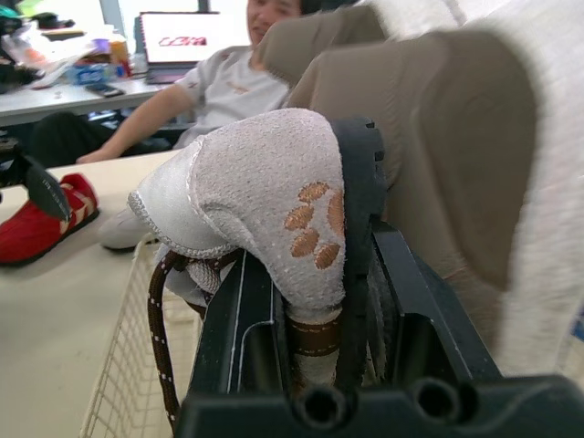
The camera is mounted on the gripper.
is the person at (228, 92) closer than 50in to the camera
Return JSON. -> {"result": true}
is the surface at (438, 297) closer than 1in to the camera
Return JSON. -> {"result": false}
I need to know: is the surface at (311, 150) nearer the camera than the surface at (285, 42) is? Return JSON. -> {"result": true}
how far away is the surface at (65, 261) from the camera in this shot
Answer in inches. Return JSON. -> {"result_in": 18.1}
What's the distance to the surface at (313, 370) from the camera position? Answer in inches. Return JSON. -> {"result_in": 3.2}
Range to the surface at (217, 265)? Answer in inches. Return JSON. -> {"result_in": 3.3}
